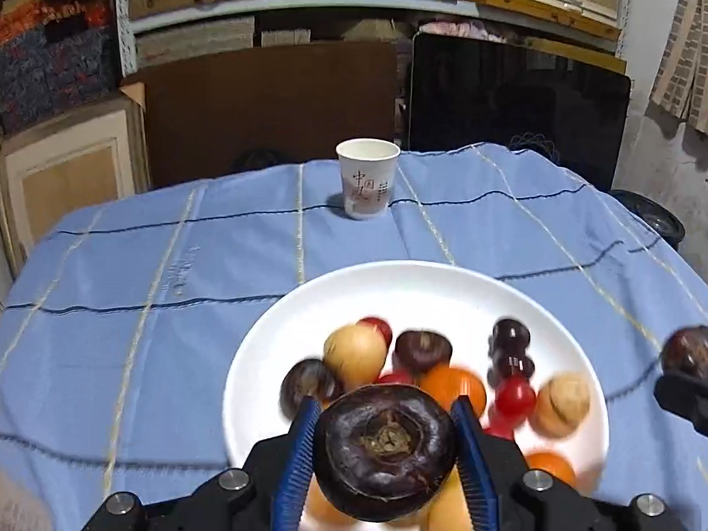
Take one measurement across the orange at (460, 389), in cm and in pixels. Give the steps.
True size ≈ 4.3 cm
Endpoints: (419, 382), (486, 395)
Size in the image = √((486 − 419)² + (395 − 382)²) = 68 px
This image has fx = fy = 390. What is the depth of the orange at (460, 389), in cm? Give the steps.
Distance = focal length × true size ÷ size in the image = 390 × 4.3 ÷ 68 = 24.7 cm
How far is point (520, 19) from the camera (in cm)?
106.0
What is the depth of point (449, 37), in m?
0.974
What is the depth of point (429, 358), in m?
0.268
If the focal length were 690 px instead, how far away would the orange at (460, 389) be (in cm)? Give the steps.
Distance = focal length × true size ÷ size in the image = 690 × 4.3 ÷ 68 = 43.6 cm
